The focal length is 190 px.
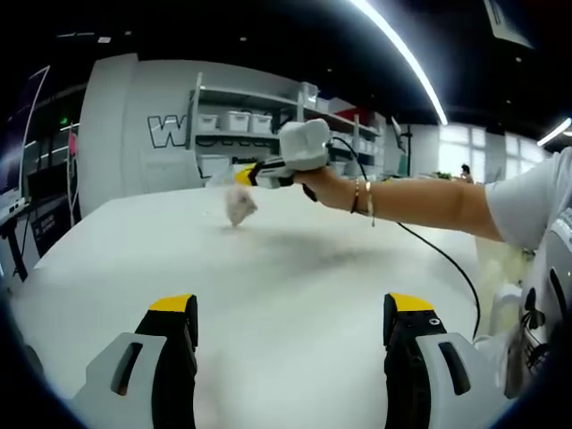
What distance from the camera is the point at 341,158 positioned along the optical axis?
13.874 ft

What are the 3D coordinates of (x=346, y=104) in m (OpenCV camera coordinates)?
(1.477, -2.917, 4.184)

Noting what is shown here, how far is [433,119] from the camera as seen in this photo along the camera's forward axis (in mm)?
3939

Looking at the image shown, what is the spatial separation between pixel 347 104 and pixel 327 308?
17.324 ft

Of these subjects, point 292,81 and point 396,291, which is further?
point 292,81

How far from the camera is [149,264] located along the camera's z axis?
0.237m

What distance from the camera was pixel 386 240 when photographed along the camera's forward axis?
1.214 ft

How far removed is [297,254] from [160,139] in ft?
9.292

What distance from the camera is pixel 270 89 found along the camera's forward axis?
298.7cm

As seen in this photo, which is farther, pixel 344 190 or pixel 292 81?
pixel 292 81

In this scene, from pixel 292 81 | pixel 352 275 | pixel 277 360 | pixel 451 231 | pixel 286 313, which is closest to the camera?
pixel 277 360

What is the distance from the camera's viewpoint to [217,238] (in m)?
0.363

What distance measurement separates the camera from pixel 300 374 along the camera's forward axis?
0.354 ft

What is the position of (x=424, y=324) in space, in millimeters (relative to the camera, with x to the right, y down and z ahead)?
(64, 52, 61)

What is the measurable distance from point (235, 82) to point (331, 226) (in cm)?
331.0

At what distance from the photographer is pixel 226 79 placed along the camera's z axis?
247.2 cm

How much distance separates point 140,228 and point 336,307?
482 millimetres

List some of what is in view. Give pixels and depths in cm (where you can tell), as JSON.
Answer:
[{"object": "black cable", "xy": [448, 258]}, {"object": "white table", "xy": [295, 259], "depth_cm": 29.5}]
